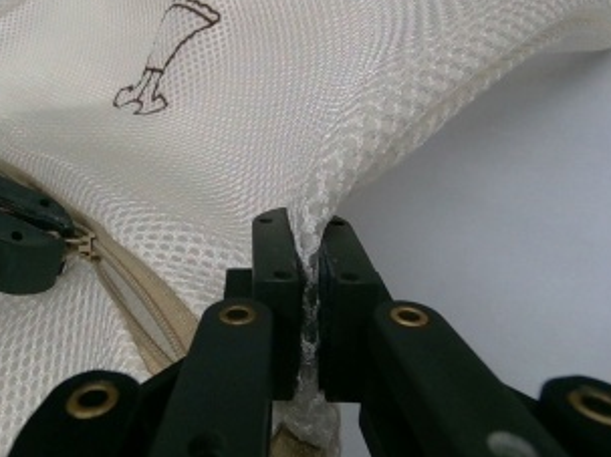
[INFO] depth to the spot at [472, 248] (inches): 7
[INFO] the spot at [15, 401] observed depth (inches): 5
[INFO] the spot at [59, 361] camera distance (inches): 5
[INFO] camera-to-spot at [605, 266] distance (inches): 6
[INFO] farther from camera (the spot at [575, 160] vs the spot at [434, 290]): spot at [575, 160]
[INFO] camera range to the spot at [83, 252] (inches): 5
[INFO] distance the spot at [605, 266] to the spot at [575, 160] (inches): 2
